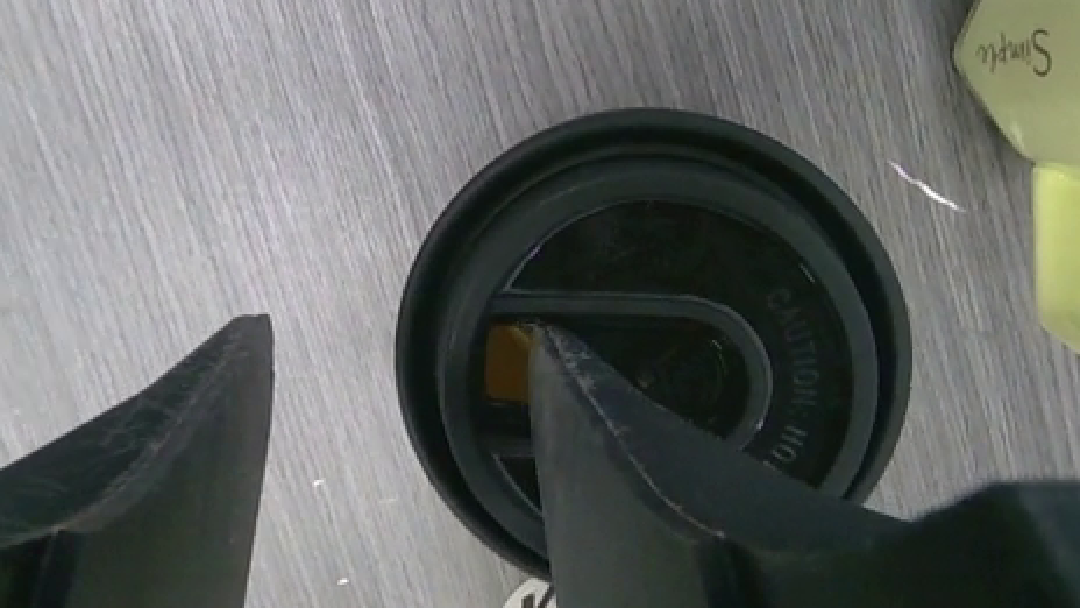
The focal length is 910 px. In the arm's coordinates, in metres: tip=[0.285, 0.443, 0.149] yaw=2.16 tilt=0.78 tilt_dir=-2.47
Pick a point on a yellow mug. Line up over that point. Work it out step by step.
Yellow mug: pixel (1053, 52)
Spot straight below the gripper: (401, 335)
Gap right in the image ≈ 0.134 m
Gap up in the image ≈ 0.053 m
Image right, in the arm's axes = (cos(yaw), sin(yaw)) = (cos(2.16), sin(2.16)) = (-0.556, 0.831)
Image up, in the arm's axes = (-sin(yaw), cos(yaw)) = (-0.831, -0.556)
Move = gap right × image right + gap up × image up = 0.134 × (-0.556, 0.831) + 0.053 × (-0.831, -0.556) = (-0.119, 0.082) m
New position = tip + move = (0.285, 0.443) + (-0.119, 0.082) = (0.166, 0.525) m
Length of the move = √((-0.119)² + 0.082²) = 0.145 m
Lined up before the move (within 0.02 m)? 0.145 ≥ 0.02, so no
